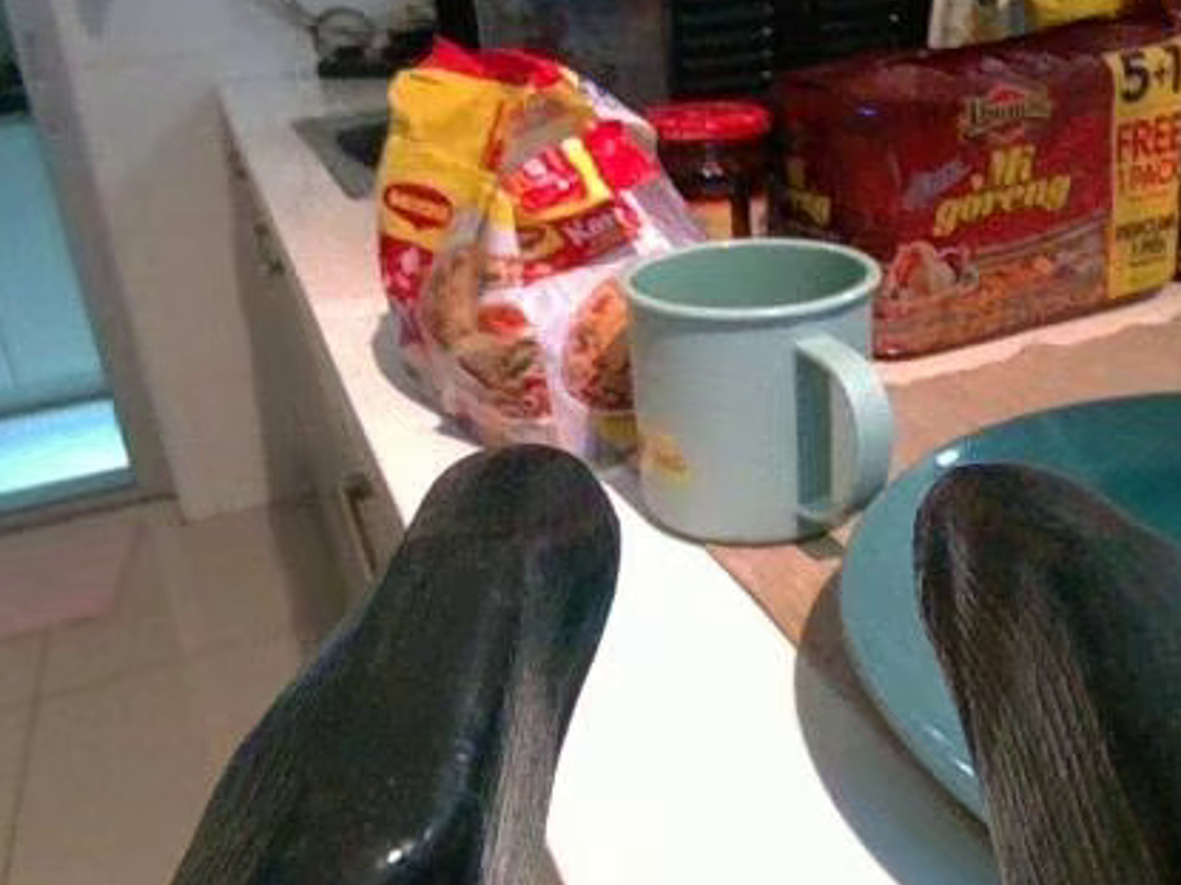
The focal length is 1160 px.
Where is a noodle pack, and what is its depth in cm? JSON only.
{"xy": [988, 177], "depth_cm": 48.4}
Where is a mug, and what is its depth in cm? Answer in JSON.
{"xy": [747, 394], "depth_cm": 33.9}
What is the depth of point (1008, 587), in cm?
8.3
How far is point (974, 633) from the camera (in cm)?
9.0
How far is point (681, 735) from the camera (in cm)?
28.0
